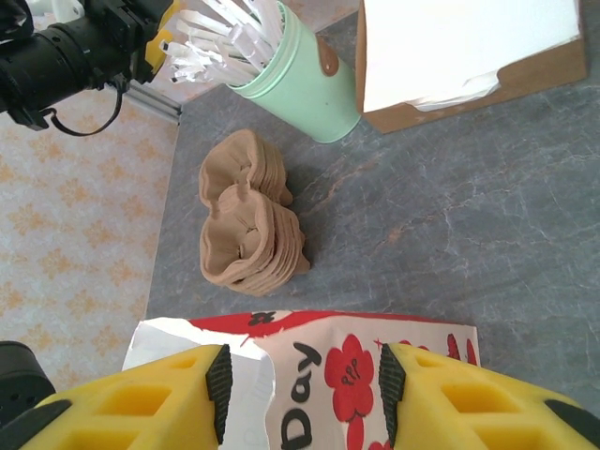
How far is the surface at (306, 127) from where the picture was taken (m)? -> approx. 0.478 meters
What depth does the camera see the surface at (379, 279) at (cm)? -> approx. 41.1 centimeters
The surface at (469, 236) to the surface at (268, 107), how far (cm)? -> approx. 26.7 centimeters
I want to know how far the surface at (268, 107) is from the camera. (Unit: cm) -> approx. 43.9 centimeters
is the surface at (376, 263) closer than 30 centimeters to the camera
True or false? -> false
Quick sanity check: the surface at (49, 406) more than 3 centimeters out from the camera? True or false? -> true
